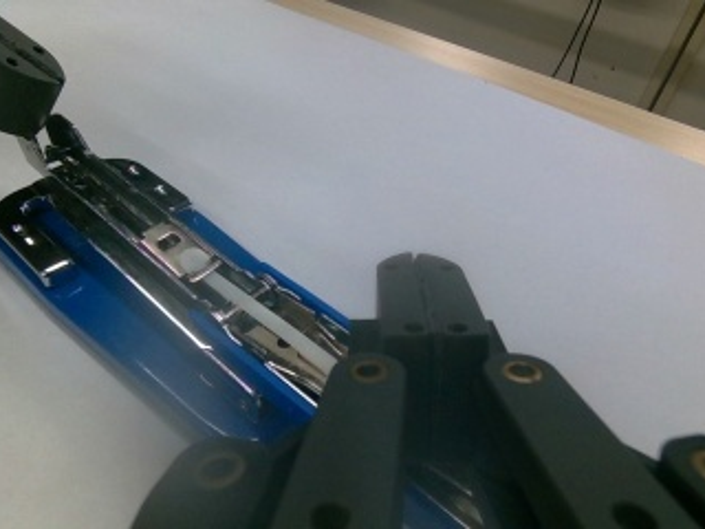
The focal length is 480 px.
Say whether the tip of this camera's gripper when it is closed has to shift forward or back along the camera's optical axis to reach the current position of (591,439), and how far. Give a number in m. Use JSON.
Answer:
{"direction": "back", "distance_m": 0.058}

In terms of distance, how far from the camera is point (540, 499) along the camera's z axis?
5.1 cm

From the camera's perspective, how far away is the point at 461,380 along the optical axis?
0.077 metres

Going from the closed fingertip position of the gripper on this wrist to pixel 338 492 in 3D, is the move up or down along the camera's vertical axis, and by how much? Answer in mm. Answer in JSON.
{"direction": "down", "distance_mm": 17}

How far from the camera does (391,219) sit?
19.9cm

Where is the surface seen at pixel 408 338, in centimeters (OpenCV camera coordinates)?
(0.9, 1.2, 7.7)

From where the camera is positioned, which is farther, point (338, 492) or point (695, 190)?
point (695, 190)

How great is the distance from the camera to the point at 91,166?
6.29 inches

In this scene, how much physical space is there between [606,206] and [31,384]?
23.0cm

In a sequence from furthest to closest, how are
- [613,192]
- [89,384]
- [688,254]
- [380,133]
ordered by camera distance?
[380,133]
[613,192]
[688,254]
[89,384]

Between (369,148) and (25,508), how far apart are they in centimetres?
18.8

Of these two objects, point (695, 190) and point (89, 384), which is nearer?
point (89, 384)

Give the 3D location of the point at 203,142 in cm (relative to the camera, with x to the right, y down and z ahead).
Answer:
(-7.1, -5.9, 23.3)

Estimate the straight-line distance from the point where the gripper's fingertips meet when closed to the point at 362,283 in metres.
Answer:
0.062

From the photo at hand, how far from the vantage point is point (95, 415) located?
132mm

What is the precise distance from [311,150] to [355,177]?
0.097 ft

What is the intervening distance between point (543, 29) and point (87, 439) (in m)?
1.380

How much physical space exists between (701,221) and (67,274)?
256mm

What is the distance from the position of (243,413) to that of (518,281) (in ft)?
0.363

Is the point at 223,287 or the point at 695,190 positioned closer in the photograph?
the point at 223,287

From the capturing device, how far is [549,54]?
48.51 inches

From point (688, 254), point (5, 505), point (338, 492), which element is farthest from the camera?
point (688, 254)

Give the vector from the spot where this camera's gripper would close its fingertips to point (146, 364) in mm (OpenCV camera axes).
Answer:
(-69, 21, 20)

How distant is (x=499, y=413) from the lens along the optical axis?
62mm

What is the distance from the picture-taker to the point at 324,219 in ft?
0.646

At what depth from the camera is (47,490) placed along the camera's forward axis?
0.385 ft

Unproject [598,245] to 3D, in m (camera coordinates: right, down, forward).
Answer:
(0.102, -0.008, 0.195)
